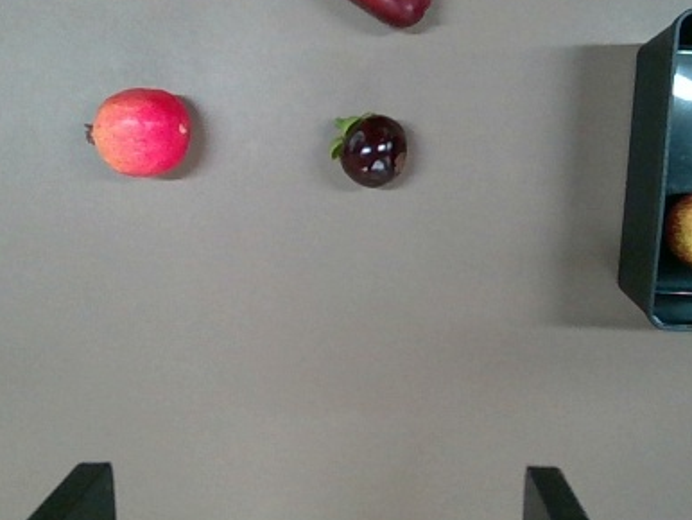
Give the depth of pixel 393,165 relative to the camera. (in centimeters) 57.8
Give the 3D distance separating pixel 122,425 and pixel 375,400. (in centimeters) 24.6
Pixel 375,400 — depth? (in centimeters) 66.2
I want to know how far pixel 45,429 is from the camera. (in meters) 0.685
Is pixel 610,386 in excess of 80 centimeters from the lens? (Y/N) N.
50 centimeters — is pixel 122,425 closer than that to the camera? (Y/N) N.
